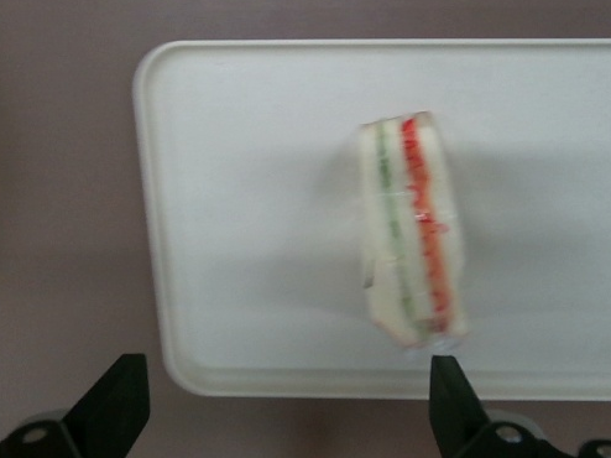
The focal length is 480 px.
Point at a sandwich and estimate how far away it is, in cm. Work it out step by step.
Pixel: (412, 230)
Edges: (402, 116), (420, 347)
Span in pixels = √((420 - 402)² + (347 - 116)²) = 232 px
Actual span ≈ 13.6 cm
Distance from the camera = focal length × actual span / span in pixels = 480 × 13.6 / 232 = 28.1 cm
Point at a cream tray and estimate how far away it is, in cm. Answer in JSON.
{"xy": [252, 214], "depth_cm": 34.6}
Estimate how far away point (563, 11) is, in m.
0.302
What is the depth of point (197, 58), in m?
0.317
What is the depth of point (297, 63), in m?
0.316
